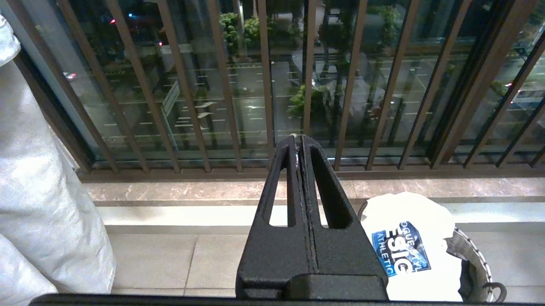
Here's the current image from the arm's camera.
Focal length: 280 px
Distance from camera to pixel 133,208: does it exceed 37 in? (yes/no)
Yes.
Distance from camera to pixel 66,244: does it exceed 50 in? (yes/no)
No.
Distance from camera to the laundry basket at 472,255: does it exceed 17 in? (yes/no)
Yes.
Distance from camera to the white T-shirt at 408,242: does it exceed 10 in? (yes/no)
Yes.
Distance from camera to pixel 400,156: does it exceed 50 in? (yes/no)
No.
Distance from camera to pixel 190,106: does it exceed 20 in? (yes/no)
Yes.
